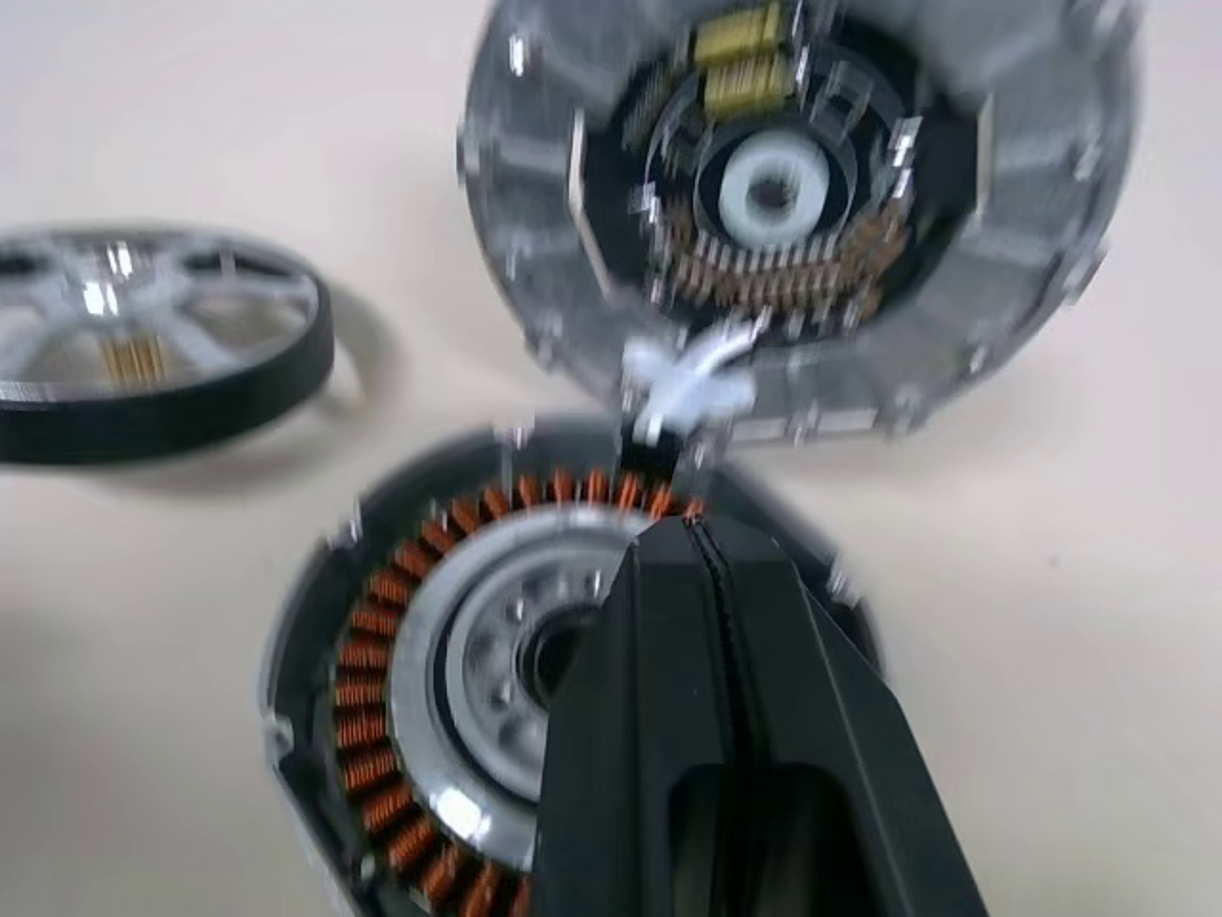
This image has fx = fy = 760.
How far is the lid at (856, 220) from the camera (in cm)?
10.9
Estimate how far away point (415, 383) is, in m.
0.175
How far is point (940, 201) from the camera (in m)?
0.109
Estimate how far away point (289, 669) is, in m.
0.110
